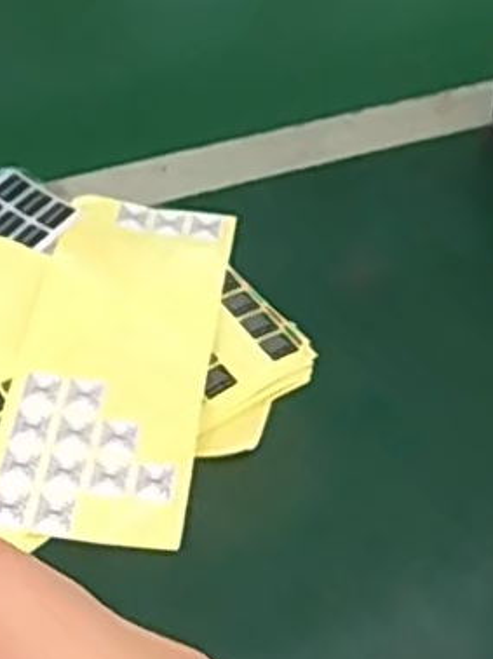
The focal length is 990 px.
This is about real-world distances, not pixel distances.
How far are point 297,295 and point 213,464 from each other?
0.116 m

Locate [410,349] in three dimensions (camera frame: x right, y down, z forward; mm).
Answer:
(87, 11, 529)

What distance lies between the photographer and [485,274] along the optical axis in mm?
559

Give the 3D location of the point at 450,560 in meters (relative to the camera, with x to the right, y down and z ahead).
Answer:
(0.094, 0.106, 0.461)

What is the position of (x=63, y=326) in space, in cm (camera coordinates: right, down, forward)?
(-9.4, -0.1, 51.4)

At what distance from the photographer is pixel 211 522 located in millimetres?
460

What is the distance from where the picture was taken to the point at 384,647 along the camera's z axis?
43.2 cm

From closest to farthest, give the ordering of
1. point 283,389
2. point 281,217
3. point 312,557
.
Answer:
point 312,557 < point 283,389 < point 281,217

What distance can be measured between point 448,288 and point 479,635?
195 mm

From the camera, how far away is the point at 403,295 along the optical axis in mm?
549

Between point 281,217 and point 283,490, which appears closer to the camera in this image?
point 283,490

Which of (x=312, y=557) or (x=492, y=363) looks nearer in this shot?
(x=312, y=557)

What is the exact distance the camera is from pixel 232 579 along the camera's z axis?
446mm

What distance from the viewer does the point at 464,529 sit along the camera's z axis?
472 mm

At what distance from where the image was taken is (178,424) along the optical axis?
1.587 ft

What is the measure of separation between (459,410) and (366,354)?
5.6cm

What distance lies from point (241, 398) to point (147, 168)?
0.570 feet

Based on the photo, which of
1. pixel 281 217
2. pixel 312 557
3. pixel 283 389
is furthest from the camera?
pixel 281 217

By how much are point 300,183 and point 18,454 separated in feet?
0.780

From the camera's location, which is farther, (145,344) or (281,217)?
(281,217)

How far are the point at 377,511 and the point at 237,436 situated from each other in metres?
0.075

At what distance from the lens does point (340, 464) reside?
48.3 centimetres

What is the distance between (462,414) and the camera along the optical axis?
511 mm
